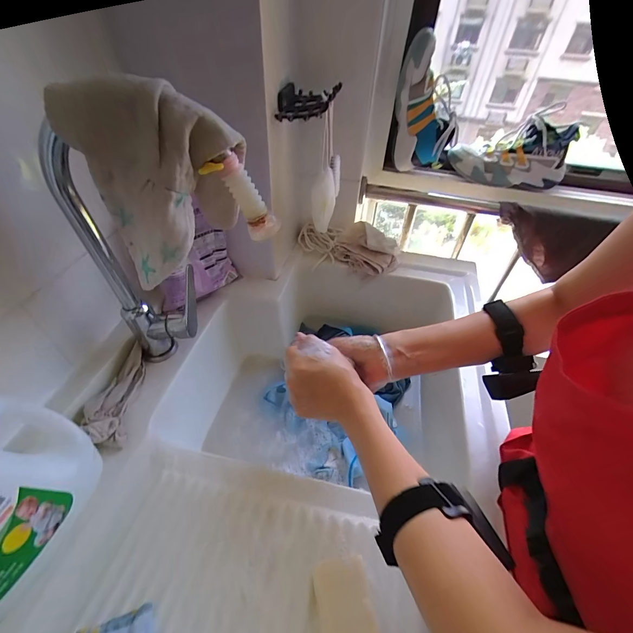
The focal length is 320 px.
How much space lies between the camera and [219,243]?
0.591 meters

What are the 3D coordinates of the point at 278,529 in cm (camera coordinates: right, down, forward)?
(-4.2, 23.6, 35.7)

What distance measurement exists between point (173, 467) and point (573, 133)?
0.941 metres

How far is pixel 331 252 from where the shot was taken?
2.371 feet

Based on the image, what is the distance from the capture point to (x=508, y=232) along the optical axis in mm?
737

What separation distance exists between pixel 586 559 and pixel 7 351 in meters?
0.610

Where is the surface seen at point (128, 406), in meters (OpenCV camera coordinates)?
(-0.262, 0.125, 0.447)

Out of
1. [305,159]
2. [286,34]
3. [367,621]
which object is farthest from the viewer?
[305,159]

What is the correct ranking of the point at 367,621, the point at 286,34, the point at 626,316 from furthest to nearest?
the point at 286,34, the point at 367,621, the point at 626,316

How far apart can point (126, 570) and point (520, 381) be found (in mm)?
478

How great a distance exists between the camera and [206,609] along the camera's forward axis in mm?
314

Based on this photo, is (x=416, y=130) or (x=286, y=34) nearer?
(x=286, y=34)

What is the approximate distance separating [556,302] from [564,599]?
26.8 cm

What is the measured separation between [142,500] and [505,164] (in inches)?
34.47

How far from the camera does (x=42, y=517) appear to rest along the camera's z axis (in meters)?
0.307

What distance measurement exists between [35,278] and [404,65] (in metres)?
0.704

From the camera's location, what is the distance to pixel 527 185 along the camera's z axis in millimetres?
705

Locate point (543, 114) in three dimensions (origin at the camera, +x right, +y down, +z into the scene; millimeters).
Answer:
(467, -416, 660)

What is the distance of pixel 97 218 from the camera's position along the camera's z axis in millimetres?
364

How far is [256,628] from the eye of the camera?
0.994 feet

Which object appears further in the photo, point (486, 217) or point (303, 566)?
point (486, 217)

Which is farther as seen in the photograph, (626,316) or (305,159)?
(305,159)

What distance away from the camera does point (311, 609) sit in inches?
12.19
